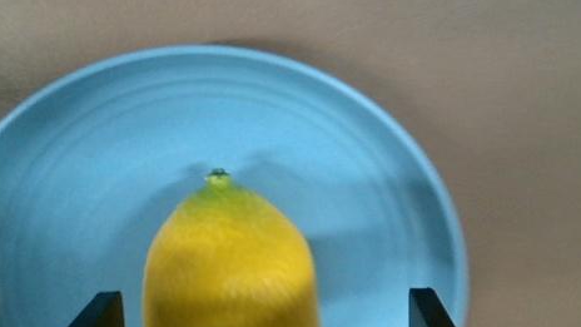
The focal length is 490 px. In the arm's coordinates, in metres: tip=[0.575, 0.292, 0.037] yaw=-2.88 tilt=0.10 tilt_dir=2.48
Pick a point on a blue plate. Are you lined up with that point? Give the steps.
Blue plate: at (53, 212)
Spot straight below the gripper: (267, 296)
Error right in the image ≈ -0.083 m
Error up in the image ≈ 0.019 m
Image right, in the arm's axes = (cos(yaw), sin(yaw)) = (cos(-2.88), sin(-2.88)) = (-0.966, -0.259)
Image up, in the arm's axes = (-sin(yaw), cos(yaw)) = (0.259, -0.966)
Move = error right × image right + error up × image up = -0.083 × (-0.966, -0.259) + 0.019 × (0.259, -0.966) = (0.085, 0.003) m
New position = tip + move = (0.575, 0.292) + (0.085, 0.003) = (0.660, 0.295) m
Length of the move = √(0.085² + 0.003²) = 0.085 m
Lined up (within 0.02 m)? 0.085 ≥ 0.02, so no
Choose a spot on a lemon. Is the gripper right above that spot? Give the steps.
Lemon: at (231, 302)
Spot straight below the gripper: (267, 296)
Error right in the image ≈ -0.012 m
Error up in the image ≈ 0.007 m
Image right, in the arm's axes = (cos(yaw), sin(yaw)) = (cos(-2.88), sin(-2.88)) = (-0.966, -0.259)
Image up, in the arm's axes = (-sin(yaw), cos(yaw)) = (0.259, -0.966)
Move = error right × image right + error up × image up = -0.012 × (-0.966, -0.259) + 0.007 × (0.259, -0.966) = (0.013, -0.004) m
New position = tip + move = (0.575, 0.292) + (0.013, -0.004) = (0.588, 0.288) m
Length of the move = √(0.013² + (-0.004)²) = 0.014 m
Lined up (within 0.02 m)? 0.014 < 0.02, so yes
